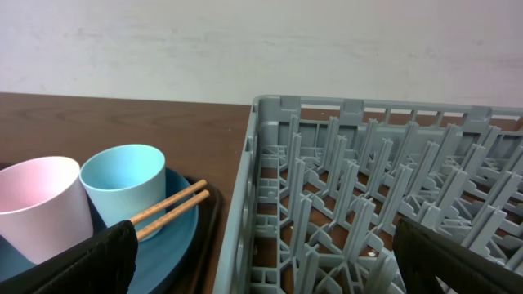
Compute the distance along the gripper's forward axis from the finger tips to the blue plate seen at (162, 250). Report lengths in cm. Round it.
13 cm in the pointing direction.
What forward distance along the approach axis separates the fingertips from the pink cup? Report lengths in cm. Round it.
10 cm forward.
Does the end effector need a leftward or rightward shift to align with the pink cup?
The answer is left.
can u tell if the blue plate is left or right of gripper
The blue plate? left.
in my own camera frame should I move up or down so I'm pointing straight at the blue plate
That's a move down.
